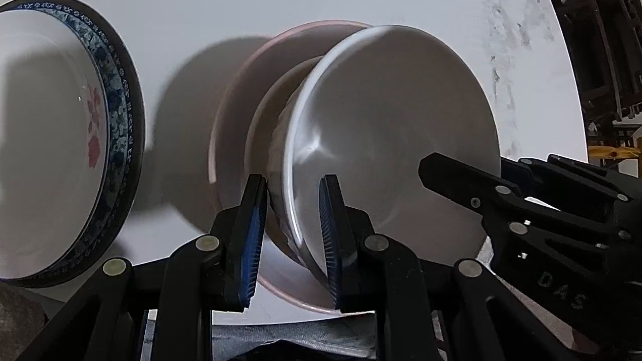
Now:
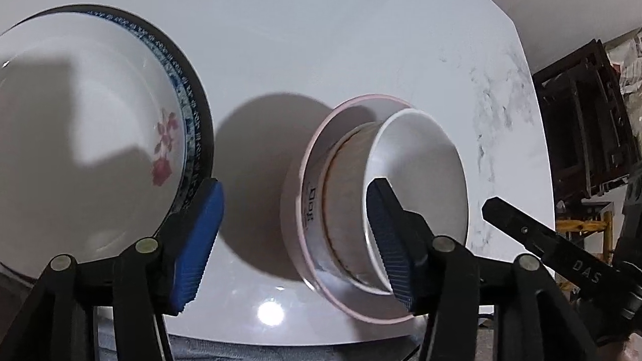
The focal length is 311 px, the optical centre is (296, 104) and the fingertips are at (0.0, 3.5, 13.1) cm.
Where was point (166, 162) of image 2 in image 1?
[96, 140]
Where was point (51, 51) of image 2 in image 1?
out of view
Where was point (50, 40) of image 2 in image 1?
out of view
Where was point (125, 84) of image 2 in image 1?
[56, 69]
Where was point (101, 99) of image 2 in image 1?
[41, 89]
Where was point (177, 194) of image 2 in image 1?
[101, 174]
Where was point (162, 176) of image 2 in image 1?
[94, 156]
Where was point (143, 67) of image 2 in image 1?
[67, 47]
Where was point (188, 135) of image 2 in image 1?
[121, 107]
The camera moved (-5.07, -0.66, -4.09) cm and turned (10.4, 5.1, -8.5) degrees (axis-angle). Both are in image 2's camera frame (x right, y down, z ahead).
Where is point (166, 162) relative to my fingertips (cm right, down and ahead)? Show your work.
Match in image 1: (96, 140)
Lens distortion: too large to triangulate
Depth by eye: about 17.6 cm
Right of the camera: about -7.9 cm
Down from the camera: about 3.5 cm
Offset = (right, down, depth) - fingertips = (-7.9, 3.5, 17.6) - (0.0, 3.5, 13.1) = (-7.9, 0.0, 4.5) cm
Would closing now pinch that exact spot? no
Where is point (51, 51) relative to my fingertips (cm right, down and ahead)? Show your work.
Match in image 1: out of view, so can't triangulate
Depth by eye: about 16.5 cm
Right of the camera: about -17.1 cm
Down from the camera: about -3.7 cm
Offset = (right, down, depth) - fingertips = (-17.1, -3.7, 16.5) - (0.0, 3.5, 13.1) = (-17.1, -7.2, 3.4) cm
Would closing now pinch that exact spot? no
